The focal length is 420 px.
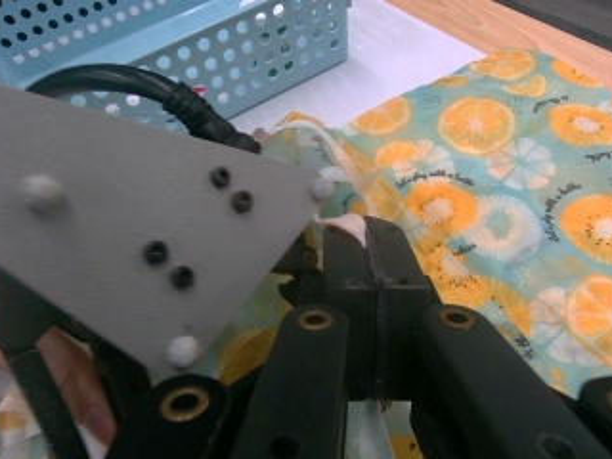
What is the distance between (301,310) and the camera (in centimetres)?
7.5

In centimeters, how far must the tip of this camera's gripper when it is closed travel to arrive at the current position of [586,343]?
16.3

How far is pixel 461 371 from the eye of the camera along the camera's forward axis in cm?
5.9

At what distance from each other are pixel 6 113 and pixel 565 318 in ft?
0.786

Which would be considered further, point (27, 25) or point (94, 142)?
point (27, 25)

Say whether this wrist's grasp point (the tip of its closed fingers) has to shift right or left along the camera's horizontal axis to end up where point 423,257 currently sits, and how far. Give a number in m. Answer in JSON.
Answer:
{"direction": "right", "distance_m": 0.055}

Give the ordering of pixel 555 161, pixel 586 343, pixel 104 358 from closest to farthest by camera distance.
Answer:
pixel 104 358
pixel 586 343
pixel 555 161

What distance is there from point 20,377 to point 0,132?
0.201 feet

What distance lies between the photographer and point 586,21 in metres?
1.347

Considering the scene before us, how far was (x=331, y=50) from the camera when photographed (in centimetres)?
34.5

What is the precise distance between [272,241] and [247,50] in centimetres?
23.9

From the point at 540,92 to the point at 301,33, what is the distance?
0.181m

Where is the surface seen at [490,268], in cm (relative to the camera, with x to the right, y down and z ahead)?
(10.5, 2.2, 23.1)

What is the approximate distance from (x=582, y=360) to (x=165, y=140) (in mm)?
214

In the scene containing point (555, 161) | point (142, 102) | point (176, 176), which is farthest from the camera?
point (142, 102)

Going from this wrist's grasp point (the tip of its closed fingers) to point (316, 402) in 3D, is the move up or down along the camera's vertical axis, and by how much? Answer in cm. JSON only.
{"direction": "down", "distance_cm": 1.6}

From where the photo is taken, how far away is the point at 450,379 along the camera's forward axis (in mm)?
61

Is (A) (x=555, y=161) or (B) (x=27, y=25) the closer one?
(A) (x=555, y=161)

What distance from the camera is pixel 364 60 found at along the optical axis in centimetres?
36.1

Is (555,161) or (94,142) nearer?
(94,142)

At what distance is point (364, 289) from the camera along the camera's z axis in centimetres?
8.1

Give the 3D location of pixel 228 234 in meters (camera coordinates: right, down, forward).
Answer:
(-0.020, 0.001, 0.107)

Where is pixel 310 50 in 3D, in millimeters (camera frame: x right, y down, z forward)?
(4, -144, 334)

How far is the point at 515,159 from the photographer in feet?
0.873

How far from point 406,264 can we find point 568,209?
8.08 inches

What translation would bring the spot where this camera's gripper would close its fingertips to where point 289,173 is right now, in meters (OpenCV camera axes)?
(-0.018, -0.022, 0.003)

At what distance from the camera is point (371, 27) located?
386mm
